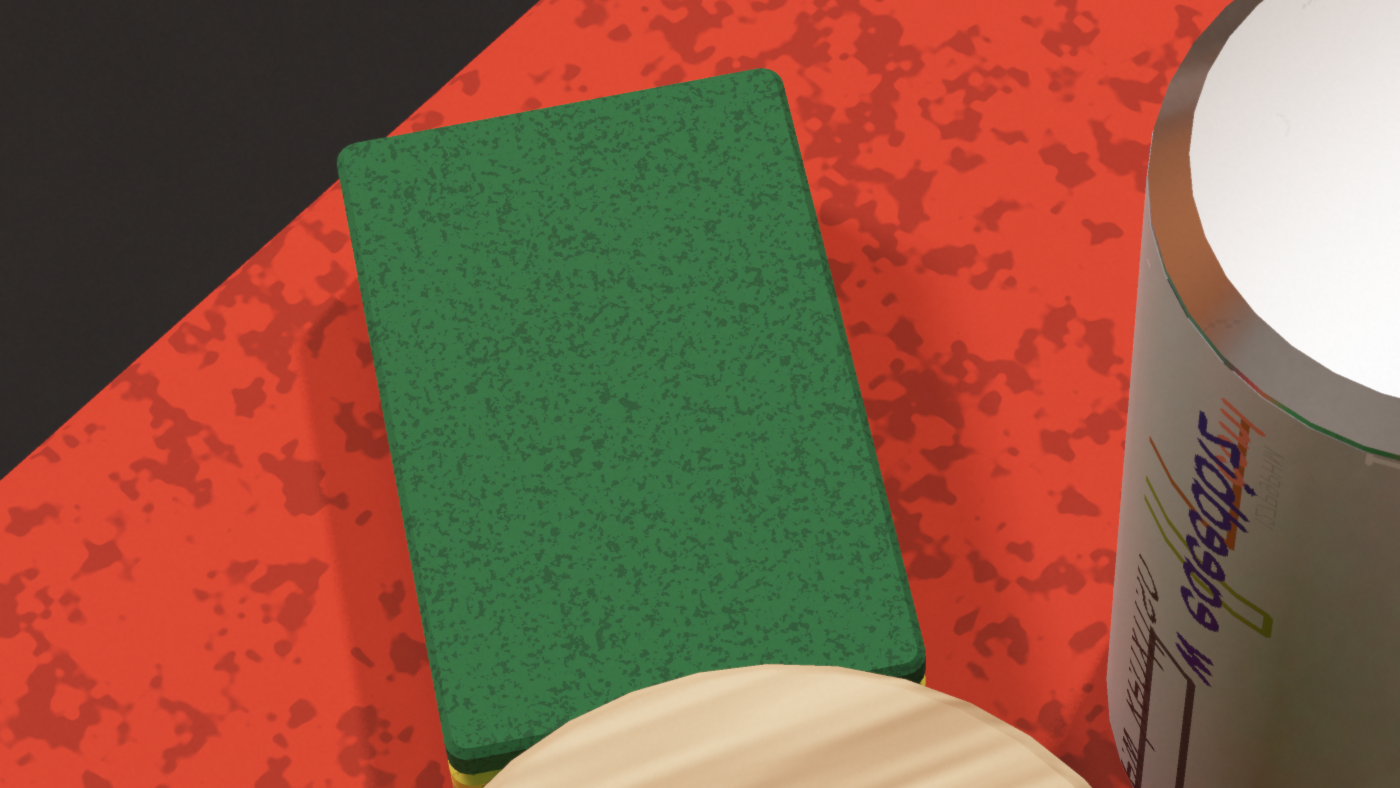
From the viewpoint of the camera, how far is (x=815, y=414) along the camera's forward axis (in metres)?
0.547

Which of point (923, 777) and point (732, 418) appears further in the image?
point (732, 418)

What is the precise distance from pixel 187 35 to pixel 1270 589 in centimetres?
116.4

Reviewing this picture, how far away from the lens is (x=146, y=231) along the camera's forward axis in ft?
5.116

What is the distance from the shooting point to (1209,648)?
0.495m

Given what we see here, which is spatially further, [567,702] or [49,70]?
[49,70]

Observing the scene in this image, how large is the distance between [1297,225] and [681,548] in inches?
4.52

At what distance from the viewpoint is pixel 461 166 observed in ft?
1.861

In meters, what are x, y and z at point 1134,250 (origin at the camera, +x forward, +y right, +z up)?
(0.591, 0.057, 0.019)

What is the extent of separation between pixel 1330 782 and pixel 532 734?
9.3 centimetres

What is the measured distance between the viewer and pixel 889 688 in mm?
447

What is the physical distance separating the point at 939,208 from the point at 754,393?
2.32 inches

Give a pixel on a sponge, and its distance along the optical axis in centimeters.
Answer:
[619, 407], 54.8 centimeters

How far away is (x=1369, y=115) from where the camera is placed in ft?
1.490

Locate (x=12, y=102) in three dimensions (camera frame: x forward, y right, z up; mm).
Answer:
(1590, -244, 103)

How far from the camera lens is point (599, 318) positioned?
55.5 cm

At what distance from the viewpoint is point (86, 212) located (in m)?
1.565

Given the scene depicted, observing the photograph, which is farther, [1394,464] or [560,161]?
[560,161]
